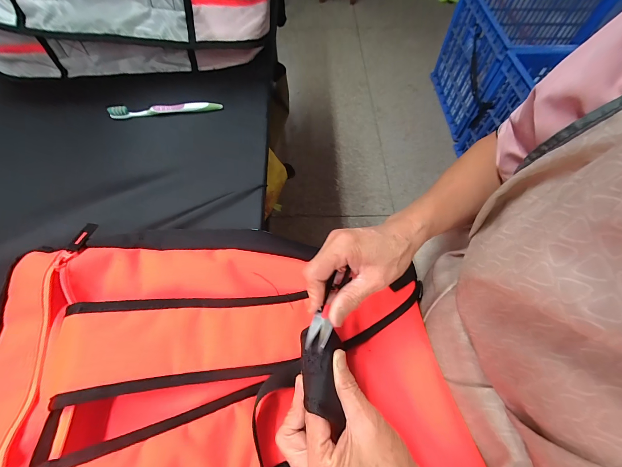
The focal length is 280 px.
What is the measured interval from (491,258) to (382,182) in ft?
4.145

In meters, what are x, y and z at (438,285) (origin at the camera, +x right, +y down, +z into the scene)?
(0.161, 0.066, 0.351)

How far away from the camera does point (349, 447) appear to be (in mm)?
214

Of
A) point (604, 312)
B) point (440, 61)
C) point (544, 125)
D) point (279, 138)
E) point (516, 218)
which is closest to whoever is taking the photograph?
point (604, 312)

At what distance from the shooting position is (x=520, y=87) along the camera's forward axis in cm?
108.5

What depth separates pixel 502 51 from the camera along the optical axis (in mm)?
1179

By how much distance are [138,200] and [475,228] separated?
439 millimetres

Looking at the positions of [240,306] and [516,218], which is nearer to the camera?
[516,218]

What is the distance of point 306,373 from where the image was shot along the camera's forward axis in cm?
24.6

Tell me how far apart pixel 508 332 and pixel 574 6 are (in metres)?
2.420

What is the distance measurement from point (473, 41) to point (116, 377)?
1.896 meters

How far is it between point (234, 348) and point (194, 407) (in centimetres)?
5.9

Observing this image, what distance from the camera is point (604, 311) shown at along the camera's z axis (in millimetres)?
135

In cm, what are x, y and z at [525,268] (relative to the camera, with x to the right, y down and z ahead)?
(13.3, 2.1, 17.1)

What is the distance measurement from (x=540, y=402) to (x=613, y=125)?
18.3 cm

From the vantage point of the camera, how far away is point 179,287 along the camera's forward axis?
0.300 metres

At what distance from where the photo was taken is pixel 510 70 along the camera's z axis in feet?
3.638

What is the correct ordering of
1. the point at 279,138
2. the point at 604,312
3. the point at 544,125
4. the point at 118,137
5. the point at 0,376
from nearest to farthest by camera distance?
1. the point at 604,312
2. the point at 544,125
3. the point at 0,376
4. the point at 118,137
5. the point at 279,138

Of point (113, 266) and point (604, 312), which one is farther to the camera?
point (113, 266)

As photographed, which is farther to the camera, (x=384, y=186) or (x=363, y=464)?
(x=384, y=186)

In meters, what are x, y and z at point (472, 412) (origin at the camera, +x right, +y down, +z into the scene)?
(0.157, 0.174, 0.269)

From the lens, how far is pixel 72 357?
23.4cm

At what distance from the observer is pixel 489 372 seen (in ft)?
0.768
